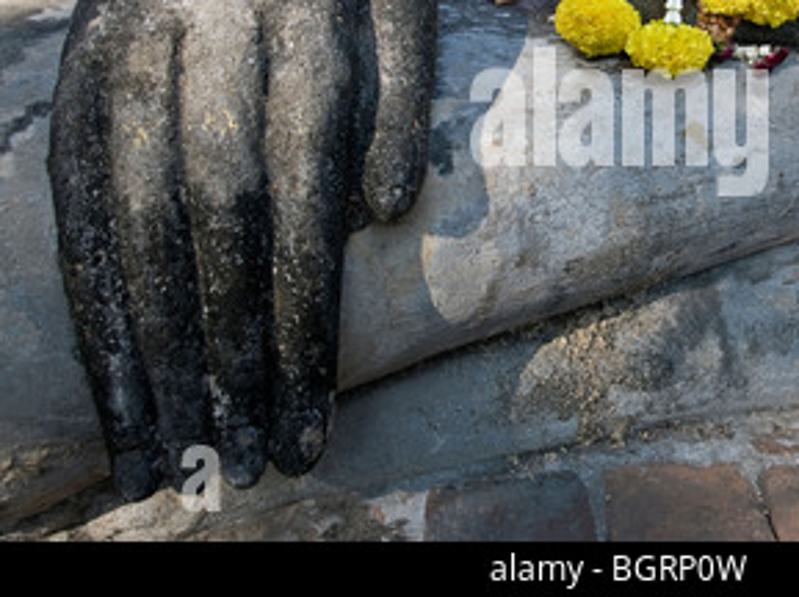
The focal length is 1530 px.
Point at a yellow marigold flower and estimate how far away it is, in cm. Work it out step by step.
Location: (595, 20)
Edge pixels: (557, 15), (640, 26)
Size in the image = √((640 − 557)² + (26 − 15)²) = 84 px
Real size ≈ 5.8 cm
Depth = focal length × real size ÷ size in the image = 1530 × 5.8 ÷ 84 = 105.6 cm
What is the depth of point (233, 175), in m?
0.882
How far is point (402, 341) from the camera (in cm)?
100.1
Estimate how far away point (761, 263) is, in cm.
112.9
